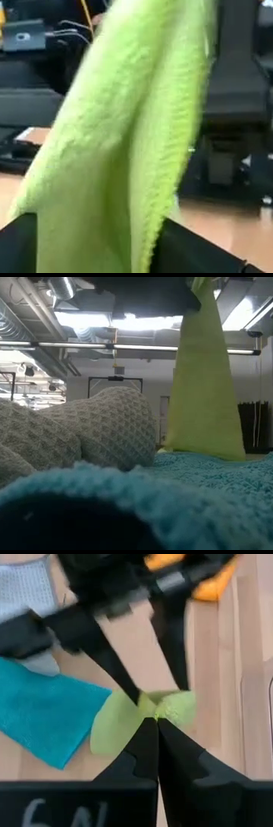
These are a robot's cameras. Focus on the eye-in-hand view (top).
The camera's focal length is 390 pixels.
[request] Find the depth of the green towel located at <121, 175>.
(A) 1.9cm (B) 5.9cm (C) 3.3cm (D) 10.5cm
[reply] D
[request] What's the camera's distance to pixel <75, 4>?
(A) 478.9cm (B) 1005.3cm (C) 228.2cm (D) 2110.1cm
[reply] C
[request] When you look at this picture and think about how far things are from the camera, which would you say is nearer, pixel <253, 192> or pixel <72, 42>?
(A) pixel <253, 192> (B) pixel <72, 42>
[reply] A
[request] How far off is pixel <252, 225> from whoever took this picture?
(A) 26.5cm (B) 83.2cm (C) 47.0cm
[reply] C
